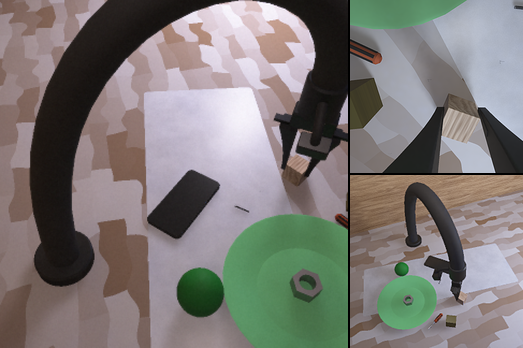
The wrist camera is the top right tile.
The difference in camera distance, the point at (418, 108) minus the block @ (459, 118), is 0.041 m.
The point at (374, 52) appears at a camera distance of 0.152 m.
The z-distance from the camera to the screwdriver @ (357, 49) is 0.148 m.
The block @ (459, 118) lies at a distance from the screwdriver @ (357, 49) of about 0.125 m.
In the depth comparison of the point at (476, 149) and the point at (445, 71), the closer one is the point at (445, 71).
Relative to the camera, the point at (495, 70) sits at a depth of 0.156 m.
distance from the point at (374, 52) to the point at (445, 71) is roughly 0.078 m
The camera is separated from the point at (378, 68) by 0.168 m.
